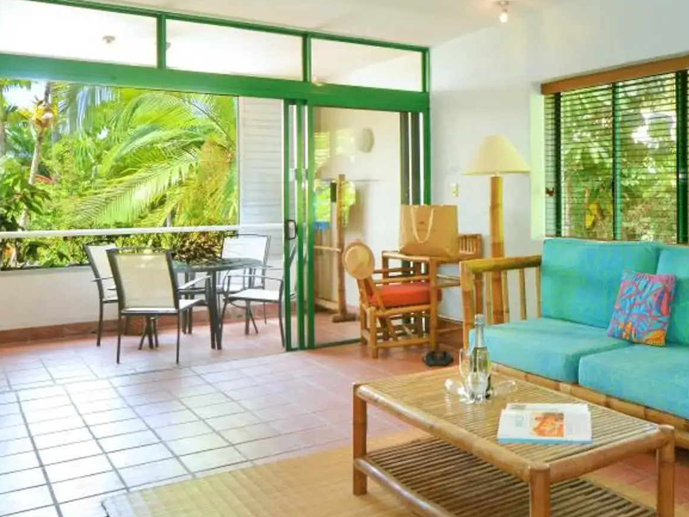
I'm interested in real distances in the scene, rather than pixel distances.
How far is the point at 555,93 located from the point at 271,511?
11.9 feet

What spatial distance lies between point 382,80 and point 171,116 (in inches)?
94.6

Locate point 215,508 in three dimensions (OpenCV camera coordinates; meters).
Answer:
(-0.46, 0.96, 3.14)

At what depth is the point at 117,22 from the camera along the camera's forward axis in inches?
219

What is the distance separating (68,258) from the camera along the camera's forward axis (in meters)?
7.55

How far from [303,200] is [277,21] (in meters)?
1.43

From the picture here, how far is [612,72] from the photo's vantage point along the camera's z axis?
4.69 m

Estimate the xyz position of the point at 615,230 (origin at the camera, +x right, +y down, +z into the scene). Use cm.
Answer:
(188, -20, 481)

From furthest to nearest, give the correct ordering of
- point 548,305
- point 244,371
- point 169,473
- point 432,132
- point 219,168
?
1. point 219,168
2. point 432,132
3. point 244,371
4. point 548,305
5. point 169,473

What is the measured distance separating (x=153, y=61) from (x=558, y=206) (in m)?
3.14

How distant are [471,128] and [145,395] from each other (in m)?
3.12

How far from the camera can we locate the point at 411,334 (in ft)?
19.9

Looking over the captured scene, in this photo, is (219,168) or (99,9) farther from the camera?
(219,168)

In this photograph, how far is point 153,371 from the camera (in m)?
5.57

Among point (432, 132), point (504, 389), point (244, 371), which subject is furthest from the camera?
point (432, 132)

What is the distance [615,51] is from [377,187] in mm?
3241

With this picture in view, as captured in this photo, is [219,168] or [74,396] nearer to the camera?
[74,396]

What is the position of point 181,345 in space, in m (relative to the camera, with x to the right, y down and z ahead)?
(-1.22, 0.66, 6.35)

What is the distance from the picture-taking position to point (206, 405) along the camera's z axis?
461 cm

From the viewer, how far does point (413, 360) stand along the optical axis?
5670 mm

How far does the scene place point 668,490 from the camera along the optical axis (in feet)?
7.74

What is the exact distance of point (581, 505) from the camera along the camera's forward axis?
2726 millimetres

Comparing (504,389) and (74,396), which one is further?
(74,396)
